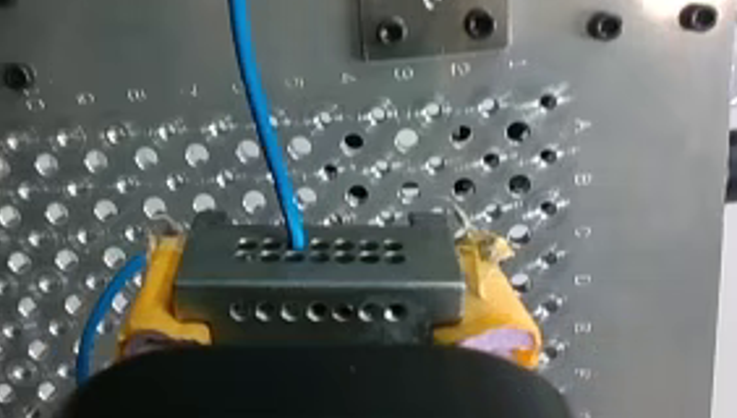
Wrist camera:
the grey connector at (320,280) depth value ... 0.11 metres
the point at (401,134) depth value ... 0.29 metres
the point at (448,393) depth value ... 0.08 metres
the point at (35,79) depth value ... 0.29 metres
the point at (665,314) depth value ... 0.31 metres
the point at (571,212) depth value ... 0.30 metres
